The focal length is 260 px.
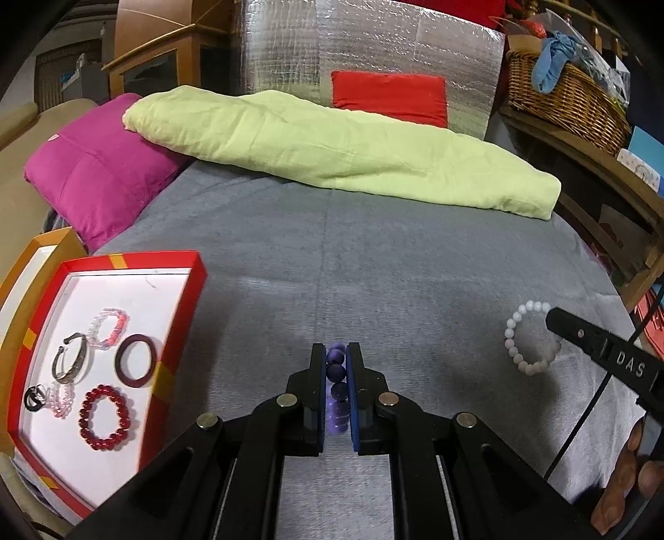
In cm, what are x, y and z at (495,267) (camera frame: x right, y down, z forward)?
(21.2, -2.3, 28.0)

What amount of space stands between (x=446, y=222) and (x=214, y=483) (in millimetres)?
391

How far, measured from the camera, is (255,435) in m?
0.06

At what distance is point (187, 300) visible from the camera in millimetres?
196

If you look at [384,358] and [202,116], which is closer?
[384,358]

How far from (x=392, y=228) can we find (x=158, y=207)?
1.231 feet

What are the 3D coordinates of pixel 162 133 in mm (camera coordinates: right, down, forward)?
(-284, -253, 300)

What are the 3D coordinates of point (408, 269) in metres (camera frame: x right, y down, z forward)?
(0.084, -0.017, 0.269)

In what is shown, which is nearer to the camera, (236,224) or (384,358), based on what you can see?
(384,358)

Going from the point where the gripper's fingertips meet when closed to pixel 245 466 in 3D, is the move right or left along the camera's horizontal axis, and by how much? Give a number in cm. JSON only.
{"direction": "left", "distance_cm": 2.2}

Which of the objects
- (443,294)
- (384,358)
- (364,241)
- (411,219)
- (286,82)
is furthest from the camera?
(286,82)

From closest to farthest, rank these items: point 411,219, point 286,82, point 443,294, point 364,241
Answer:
1. point 443,294
2. point 364,241
3. point 411,219
4. point 286,82

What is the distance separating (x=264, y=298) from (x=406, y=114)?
808 mm

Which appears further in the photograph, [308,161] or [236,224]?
[308,161]

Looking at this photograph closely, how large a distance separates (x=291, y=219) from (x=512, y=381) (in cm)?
31.3

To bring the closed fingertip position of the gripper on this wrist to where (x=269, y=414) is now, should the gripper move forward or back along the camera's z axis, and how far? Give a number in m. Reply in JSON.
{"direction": "back", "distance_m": 0.057}

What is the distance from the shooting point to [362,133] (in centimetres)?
36.7

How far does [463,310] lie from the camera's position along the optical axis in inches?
9.02

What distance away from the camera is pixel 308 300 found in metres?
0.23

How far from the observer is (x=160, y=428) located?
0.13 m

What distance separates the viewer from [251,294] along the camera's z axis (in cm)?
23.4

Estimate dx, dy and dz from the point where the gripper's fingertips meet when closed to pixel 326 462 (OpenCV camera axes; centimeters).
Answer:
(-0.3, 8.1, 0.7)

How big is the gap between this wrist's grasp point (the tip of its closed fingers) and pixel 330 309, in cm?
9.8

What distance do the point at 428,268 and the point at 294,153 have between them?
0.26 m

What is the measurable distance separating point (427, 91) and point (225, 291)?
2.977ft

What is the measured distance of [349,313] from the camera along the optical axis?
225 mm

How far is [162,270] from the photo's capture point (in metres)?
0.23
